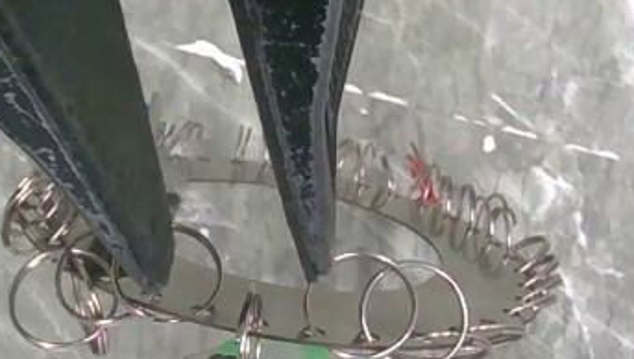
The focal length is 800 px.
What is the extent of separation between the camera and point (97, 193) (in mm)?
126

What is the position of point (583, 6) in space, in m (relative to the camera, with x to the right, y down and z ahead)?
(0.120, -0.077, 0.382)

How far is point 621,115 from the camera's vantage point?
0.389 meters

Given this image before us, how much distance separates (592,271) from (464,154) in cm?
8.6

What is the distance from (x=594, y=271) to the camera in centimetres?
39.8

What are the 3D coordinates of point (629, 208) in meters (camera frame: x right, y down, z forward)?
(0.149, 0.015, 0.394)

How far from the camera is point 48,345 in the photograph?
0.396 meters

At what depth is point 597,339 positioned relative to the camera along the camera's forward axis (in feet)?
1.322

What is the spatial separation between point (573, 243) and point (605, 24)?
102 millimetres

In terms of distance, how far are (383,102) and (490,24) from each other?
0.059 m

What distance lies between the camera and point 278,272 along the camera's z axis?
396mm

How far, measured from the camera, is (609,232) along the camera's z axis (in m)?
0.396

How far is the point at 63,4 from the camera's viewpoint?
0.398 feet

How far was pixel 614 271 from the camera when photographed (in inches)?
15.69

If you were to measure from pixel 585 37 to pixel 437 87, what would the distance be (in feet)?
0.230

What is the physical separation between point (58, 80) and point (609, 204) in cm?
33.2

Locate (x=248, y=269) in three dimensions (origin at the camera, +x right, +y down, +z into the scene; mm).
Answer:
(-34, 45, 394)

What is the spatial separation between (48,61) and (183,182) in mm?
279
